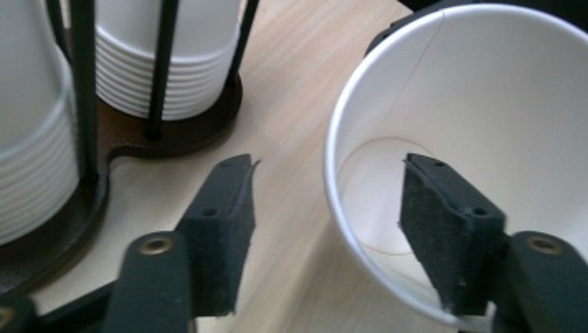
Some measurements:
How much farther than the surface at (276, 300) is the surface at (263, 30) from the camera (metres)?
approx. 0.120m
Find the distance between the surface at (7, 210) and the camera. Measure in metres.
approx. 0.121m
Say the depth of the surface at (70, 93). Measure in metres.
approx. 0.122m
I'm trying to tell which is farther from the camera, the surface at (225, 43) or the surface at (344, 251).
the surface at (344, 251)
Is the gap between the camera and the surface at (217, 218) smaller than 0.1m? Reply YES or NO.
YES
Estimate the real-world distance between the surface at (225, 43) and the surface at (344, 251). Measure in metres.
approx. 0.129m
